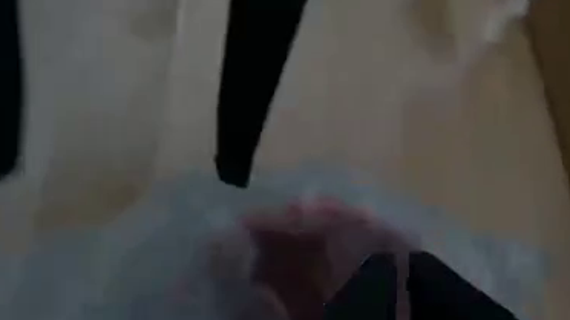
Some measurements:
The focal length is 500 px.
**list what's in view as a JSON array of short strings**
["black tapered finger or bar", "black piece at bottom edge", "dark strip at left edge", "blurry reddish-pink item", "pale greyish translucent-looking material", "tan surface"]

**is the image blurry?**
yes, quite blurry

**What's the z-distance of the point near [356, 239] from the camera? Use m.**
0.243

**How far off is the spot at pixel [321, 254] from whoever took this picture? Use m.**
0.234

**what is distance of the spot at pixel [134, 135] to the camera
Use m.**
0.239

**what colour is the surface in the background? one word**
Tan

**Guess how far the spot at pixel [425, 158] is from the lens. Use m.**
0.278

